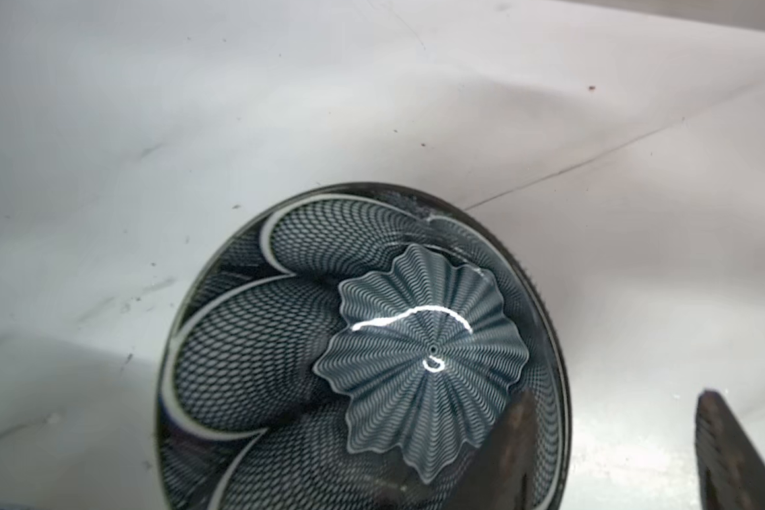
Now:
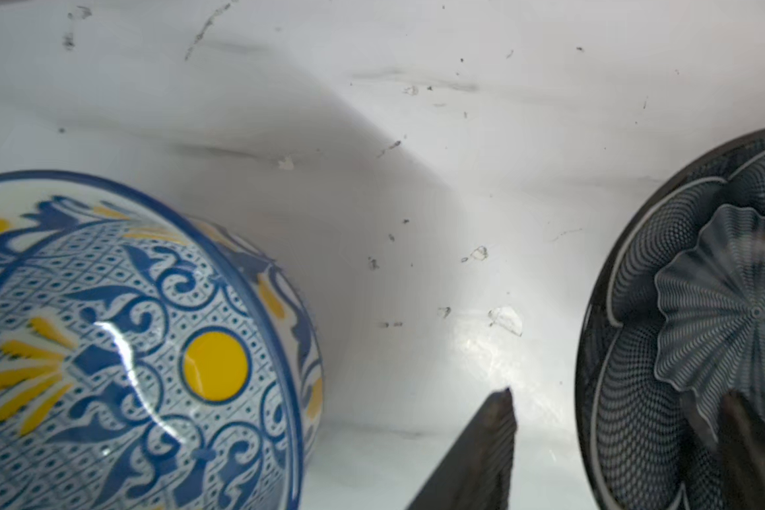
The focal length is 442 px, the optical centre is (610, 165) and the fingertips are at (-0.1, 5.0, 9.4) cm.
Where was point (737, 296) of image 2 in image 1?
[415, 346]
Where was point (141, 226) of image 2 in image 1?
out of view
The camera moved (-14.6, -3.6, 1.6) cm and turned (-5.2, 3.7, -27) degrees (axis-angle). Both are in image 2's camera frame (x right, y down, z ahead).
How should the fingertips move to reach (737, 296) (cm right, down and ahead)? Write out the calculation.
Same point in image 1: (415, 346)
Lens distortion: small
With the camera's turn undone = (415, 346) rotated by (5.2, -3.7, 27) degrees = (332, 193)
Shift in x = 332 - 737 = -405 px
Pixels from centre = 332 - 610 = -278 px
Depth = (focal length * move right - pixels from centre * move ahead) / shift = (442 * (-14.6) - (-278) * 1.6) / (-405) = (-6453.2 - (-444.8)) / (-405) = -6008.4 / (-405) = 14.8 cm
Right of the camera ≈ 4.3 cm
Down from the camera ≈ 4.1 cm
Offset = (right, down, depth) - fingertips = (4.3, 4.1, 14.8) - (-0.1, 5.0, 9.4) = (4.4, -0.9, 5.4) cm
Between the fingers? no
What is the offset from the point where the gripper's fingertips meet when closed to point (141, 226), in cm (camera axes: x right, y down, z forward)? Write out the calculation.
Same point in image 1: out of view, so can't triangulate
Estimated depth ≈ 13.4 cm
Right of the camera = (x - centre x) * depth / focal length = (141 - 610) * 13.4 / 442 = -14.2 cm
Down from the camera = (y - centre y) * depth / focal length = (226 - 165) * 13.4 / 442 = 1.8 cm
Offset = (right, down, depth) - fingertips = (-14.2, 1.8, 13.4) - (-0.1, 5.0, 9.4) = (-14.1, -3.2, 4.0) cm
Between the fingers? no
